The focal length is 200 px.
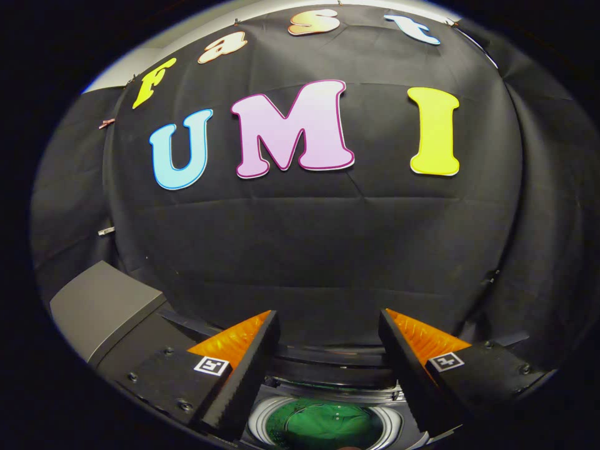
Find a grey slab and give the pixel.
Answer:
(102,309)

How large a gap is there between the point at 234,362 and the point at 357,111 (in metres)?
0.604

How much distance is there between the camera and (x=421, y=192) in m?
0.507

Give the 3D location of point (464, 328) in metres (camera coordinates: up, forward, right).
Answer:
(-0.619, 0.664, 0.832)

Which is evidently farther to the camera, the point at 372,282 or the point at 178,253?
the point at 178,253

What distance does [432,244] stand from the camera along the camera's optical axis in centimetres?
55.7

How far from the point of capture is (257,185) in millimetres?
612

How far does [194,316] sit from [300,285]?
0.776 meters

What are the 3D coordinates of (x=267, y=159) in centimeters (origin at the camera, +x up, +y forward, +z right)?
(22.3, 57.4, -10.0)

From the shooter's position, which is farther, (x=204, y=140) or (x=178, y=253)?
(x=178, y=253)

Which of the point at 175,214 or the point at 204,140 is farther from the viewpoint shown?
the point at 175,214

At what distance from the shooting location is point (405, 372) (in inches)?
2.51

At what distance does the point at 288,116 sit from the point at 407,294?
796mm

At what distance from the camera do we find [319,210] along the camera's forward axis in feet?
1.947

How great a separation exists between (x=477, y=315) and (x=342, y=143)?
1057 mm

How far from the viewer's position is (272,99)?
19.58 inches

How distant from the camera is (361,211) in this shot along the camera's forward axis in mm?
567

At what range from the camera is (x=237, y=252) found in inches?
28.16
